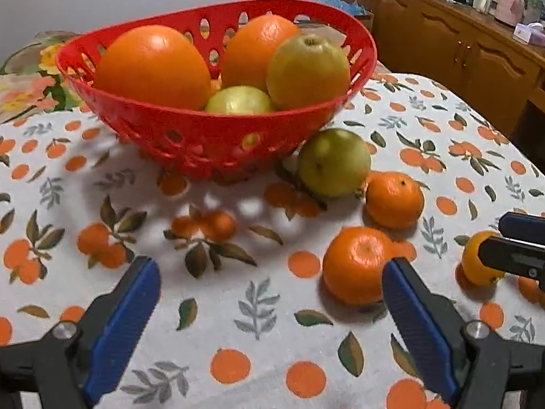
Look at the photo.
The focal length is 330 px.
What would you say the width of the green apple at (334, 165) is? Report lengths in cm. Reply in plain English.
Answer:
Side to side, the width of the green apple at (334, 165) is about 5.1cm.
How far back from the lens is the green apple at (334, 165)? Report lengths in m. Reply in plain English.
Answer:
Along the camera's viewing axis, the green apple at (334, 165) is 0.218m out.
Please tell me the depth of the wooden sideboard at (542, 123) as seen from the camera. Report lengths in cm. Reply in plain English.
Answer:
Looking through the camera, the wooden sideboard at (542, 123) is about 112.0cm away.
